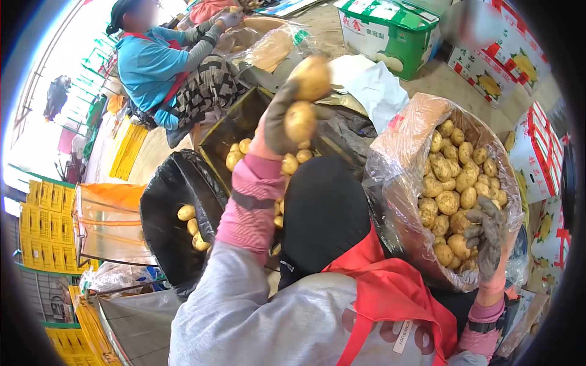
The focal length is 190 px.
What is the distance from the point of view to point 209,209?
547 millimetres

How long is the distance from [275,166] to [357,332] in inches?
11.26

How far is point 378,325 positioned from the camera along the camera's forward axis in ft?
0.618

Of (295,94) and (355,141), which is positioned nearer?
(295,94)

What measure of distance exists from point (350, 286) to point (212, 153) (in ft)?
2.683

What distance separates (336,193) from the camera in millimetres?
362

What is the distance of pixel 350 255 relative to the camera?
34.1 cm

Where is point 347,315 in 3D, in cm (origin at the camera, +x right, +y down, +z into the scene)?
(7.8, 17.3, 20.3)

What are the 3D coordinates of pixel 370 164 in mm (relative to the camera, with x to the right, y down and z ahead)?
(221, -64, 481)

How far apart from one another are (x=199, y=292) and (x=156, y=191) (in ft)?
2.485

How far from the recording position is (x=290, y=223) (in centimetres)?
38.0

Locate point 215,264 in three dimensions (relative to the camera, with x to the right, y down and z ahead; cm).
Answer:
(-11.5, 11.9, 25.7)

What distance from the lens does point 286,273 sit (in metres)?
0.398

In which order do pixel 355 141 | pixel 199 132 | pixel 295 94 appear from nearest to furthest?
pixel 295 94 < pixel 355 141 < pixel 199 132

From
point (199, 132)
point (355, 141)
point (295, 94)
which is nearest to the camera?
point (295, 94)

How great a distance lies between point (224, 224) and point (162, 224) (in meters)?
0.659

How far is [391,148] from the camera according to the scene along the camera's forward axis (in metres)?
0.398

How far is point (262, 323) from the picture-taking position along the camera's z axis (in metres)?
0.159

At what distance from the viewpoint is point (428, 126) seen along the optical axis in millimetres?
357

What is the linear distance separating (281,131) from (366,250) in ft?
0.954

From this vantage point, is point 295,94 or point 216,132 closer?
point 295,94

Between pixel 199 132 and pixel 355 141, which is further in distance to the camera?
pixel 199 132

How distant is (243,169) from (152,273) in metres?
1.009
